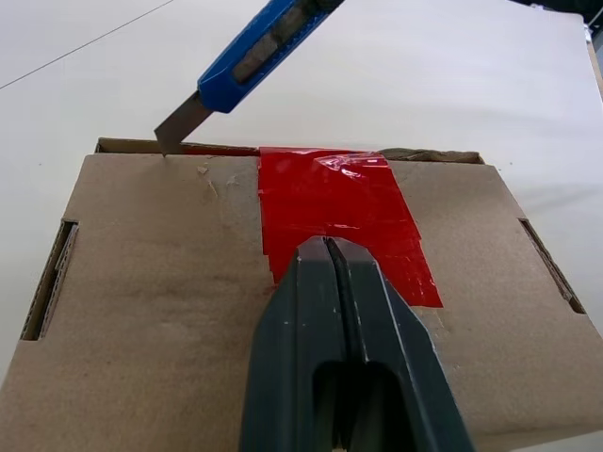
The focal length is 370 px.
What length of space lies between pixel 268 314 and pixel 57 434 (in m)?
0.048

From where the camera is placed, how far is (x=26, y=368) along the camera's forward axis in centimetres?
7.7

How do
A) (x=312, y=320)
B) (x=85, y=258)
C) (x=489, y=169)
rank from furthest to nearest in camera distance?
(x=489, y=169), (x=85, y=258), (x=312, y=320)

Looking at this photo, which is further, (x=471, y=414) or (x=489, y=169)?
(x=489, y=169)

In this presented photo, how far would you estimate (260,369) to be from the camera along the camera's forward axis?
2.38 inches

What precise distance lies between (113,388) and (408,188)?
0.102 meters

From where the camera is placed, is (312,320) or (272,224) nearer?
(312,320)

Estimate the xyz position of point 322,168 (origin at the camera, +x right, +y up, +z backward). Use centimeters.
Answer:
(0.7, 2.0, -12.5)

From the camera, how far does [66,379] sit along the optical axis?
3.07 inches

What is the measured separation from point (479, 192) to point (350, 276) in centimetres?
8.5

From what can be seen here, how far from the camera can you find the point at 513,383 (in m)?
0.089

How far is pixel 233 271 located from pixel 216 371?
0.026 metres

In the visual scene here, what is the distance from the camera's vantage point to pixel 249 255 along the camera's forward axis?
0.332 feet

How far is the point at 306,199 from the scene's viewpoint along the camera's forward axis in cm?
11.7

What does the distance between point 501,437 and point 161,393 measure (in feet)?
0.249

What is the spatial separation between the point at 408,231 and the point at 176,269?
0.224 ft

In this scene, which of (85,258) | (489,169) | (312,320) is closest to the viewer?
(312,320)

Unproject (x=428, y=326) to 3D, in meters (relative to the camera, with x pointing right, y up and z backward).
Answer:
(0.033, -0.026, -0.095)

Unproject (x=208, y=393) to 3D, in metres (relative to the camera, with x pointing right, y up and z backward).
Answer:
(-0.020, -0.035, -0.078)

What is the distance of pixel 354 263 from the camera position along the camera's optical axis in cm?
7.7

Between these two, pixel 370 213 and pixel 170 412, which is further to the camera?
pixel 370 213

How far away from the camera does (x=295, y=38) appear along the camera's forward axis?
0.106m

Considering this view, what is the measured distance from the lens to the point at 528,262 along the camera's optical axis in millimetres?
116
